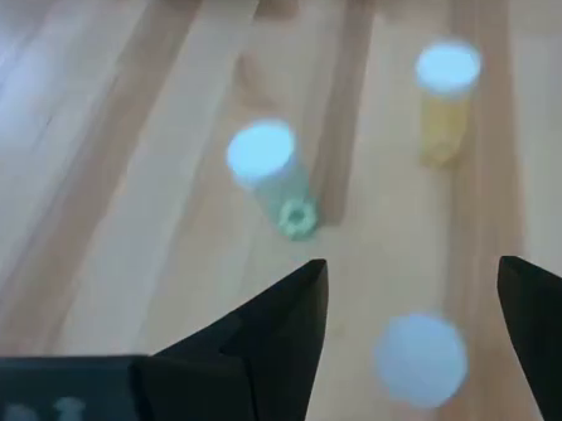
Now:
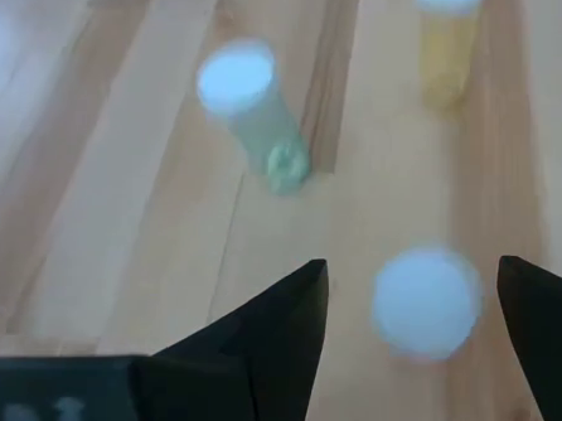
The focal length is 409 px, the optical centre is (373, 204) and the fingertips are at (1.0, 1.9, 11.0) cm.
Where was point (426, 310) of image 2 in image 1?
[419, 367]
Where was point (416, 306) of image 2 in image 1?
[411, 363]
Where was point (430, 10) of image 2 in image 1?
[428, 92]
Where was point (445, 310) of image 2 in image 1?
[437, 366]
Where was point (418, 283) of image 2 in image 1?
[413, 342]
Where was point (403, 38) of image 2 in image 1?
[406, 102]
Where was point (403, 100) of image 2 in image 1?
[405, 158]
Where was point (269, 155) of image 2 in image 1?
[282, 206]
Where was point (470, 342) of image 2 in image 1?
[460, 394]
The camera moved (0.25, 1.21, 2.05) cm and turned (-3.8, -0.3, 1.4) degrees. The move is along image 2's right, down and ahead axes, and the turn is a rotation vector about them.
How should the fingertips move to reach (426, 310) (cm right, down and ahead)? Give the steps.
Match in image 1: (419, 367)
Lens distortion: small
With the camera's turn undone = (419, 367) rotated by (3.8, 0.3, -1.4) degrees = (424, 335)
Disparity in y = 335 − 310 = 25 px
Pixels from centre = 335 − 204 = 131 px
Depth = (focal length × move down − pixels from centre × move ahead) / disparity = (409 × 1.21 − 131 × 2.05) / 25 = (494.89 − 268.55) / 25 = 226.34 / 25 = 9.1 cm
Right of the camera = (x − centre x) × depth / focal length = (426 − 373) × 9.1 / 409 = 1.2 cm
Down from the camera = (y − centre y) × depth / focal length = (310 − 204) × 9.1 / 409 = 2.4 cm
From the fingertips = (right, down, depth) − fingertips = (1.2, 2.4, 9.1) − (1.0, 1.9, 11.0) = (0.2, 0.5, -1.9) cm
Would the fingertips close on that exact spot? yes
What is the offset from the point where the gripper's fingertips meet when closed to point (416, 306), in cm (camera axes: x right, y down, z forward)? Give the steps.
Match in image 1: (411, 363)
Lens distortion: small
With the camera's turn undone = (411, 363) rotated by (3.8, 0.3, -1.4) degrees = (416, 332)
Disparity in y = 332 − 306 = 26 px
Pixels from centre = 332 − 204 = 128 px
Depth = (focal length × move down − pixels from centre × move ahead) / disparity = (409 × 1.21 − 128 × 2.05) / 26 = (494.89 − 262.4) / 26 = 232.49 / 26 = 8.9 cm
Right of the camera = (x − centre x) × depth / focal length = (416 − 373) × 8.9 / 409 = 0.9 cm
Down from the camera = (y − centre y) × depth / focal length = (306 − 204) × 8.9 / 409 = 2.2 cm
From the fingertips = (right, down, depth) − fingertips = (0.9, 2.2, 8.9) − (1.0, 1.9, 11.0) = (-0.1, 0.3, -2.1) cm
Would the fingertips close on that exact spot? yes
